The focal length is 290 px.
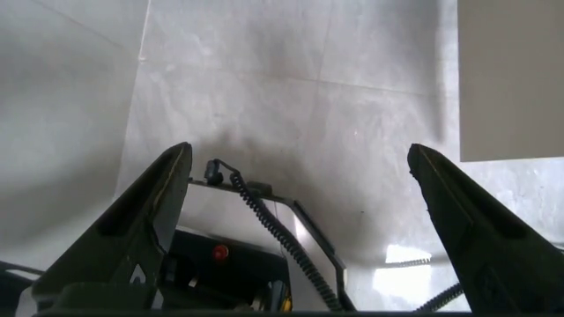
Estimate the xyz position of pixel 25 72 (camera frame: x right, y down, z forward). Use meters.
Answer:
(-0.527, -0.176, 0.596)

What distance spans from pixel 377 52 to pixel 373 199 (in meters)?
0.363

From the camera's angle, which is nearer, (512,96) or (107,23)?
(512,96)

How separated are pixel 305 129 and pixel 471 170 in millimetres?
397

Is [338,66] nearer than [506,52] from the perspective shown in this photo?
No

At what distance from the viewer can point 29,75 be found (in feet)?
1.982

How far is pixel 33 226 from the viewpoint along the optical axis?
26.50 inches

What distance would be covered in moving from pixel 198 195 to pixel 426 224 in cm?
51.9

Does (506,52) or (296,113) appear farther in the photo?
(296,113)

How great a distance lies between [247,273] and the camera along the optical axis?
52.3cm

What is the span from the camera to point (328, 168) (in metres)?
0.732

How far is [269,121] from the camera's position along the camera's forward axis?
0.773 m

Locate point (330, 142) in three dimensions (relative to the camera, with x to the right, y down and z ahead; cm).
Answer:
(12.8, -3.8, 73.3)

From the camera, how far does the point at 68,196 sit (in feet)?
2.441

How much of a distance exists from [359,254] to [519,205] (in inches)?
14.28

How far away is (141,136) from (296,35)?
53.5 cm

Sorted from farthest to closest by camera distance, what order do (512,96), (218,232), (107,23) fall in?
(107,23) > (218,232) > (512,96)

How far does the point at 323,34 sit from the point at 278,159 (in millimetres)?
346

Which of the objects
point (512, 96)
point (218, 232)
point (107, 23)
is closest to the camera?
point (512, 96)

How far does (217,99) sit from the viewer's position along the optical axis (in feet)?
2.658

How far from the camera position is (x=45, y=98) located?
641 millimetres

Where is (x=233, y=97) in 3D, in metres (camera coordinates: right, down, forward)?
(-0.128, -0.166, 0.799)

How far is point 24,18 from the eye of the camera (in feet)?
1.906
